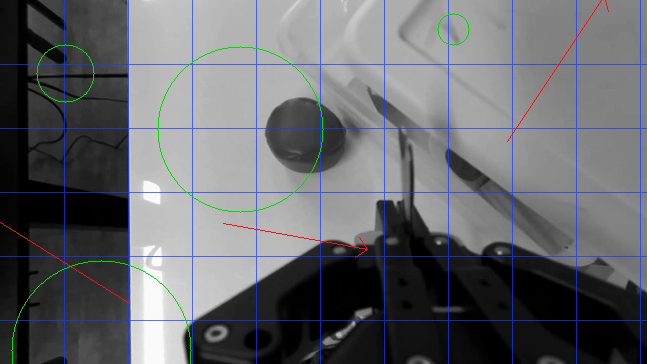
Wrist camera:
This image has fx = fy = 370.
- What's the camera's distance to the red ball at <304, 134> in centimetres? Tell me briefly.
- Depth: 25.8 cm.
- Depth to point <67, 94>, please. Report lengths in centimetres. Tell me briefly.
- Close to 127.0 cm.
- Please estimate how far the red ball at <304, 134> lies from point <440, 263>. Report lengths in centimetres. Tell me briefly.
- Looks like 16.3 cm.
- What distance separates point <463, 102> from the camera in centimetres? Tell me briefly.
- 16.6 cm, roughly.
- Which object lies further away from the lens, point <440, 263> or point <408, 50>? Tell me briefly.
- Point <408, 50>.
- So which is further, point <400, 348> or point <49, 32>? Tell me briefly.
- Farther: point <49, 32>
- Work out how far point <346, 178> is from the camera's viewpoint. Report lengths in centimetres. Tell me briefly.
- Approximately 29.6 cm.
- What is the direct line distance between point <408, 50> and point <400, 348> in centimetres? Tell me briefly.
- Around 13.9 cm, point to point.
